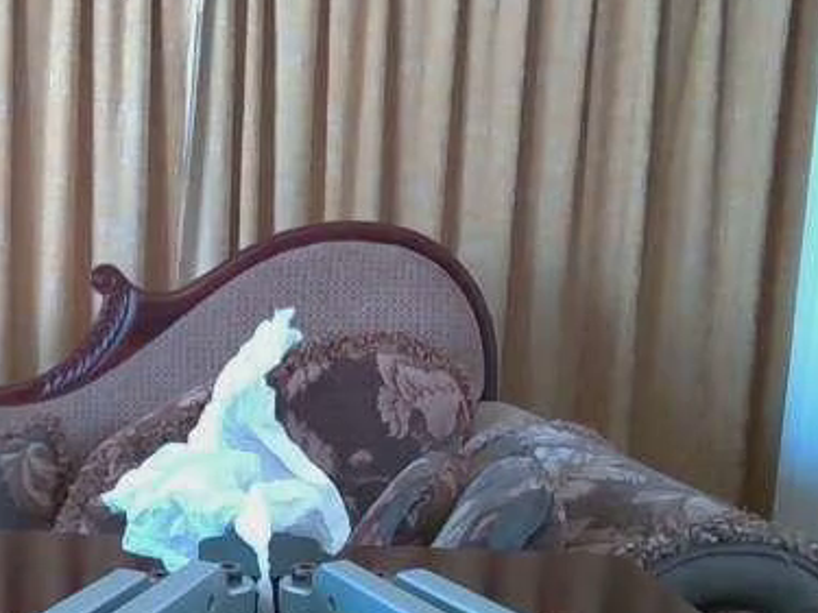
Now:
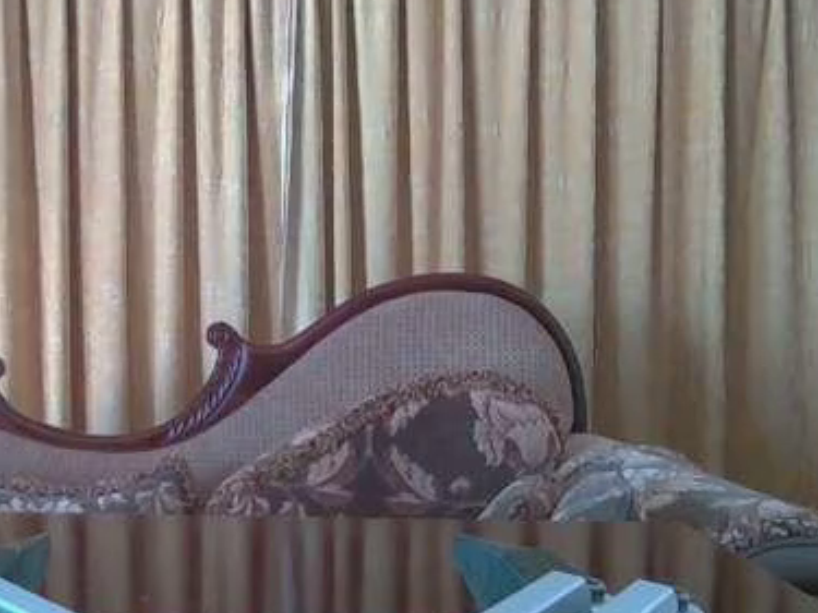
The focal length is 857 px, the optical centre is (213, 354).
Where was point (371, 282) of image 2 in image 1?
[279, 227]
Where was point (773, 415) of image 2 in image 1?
[679, 385]
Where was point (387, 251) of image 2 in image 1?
[297, 195]
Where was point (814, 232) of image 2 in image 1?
[734, 198]
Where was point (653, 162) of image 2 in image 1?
[580, 114]
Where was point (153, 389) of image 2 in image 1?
[37, 335]
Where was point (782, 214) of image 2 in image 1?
[703, 178]
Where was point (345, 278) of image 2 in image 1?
[251, 221]
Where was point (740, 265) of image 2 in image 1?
[659, 228]
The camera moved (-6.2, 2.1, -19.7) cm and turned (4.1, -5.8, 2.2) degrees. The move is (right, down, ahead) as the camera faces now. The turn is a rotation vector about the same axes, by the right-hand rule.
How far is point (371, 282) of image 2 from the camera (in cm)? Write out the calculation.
Match in image 1: (279, 227)
Lens distortion: small
Corrected for the turn = (279, 227) rotated by (-4.1, 5.8, -2.2) degrees = (363, 284)
Shift in x = 363 − 371 = -8 px, too small to triangulate
Depth ≈ 245.5 cm
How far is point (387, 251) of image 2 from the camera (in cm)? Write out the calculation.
Match in image 1: (297, 195)
Lens distortion: small
Corrected for the turn = (297, 195) rotated by (-4.1, 5.8, -2.2) degrees = (379, 251)
Shift in x = 379 − 387 = -8 px, too small to triangulate
Depth ≈ 247.5 cm
